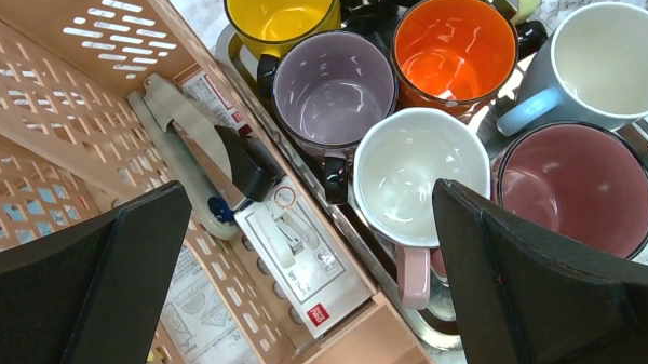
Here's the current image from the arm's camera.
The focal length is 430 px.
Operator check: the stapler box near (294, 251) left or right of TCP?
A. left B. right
A
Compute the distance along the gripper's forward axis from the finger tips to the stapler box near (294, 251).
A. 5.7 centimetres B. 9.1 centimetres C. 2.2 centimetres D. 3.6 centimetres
A
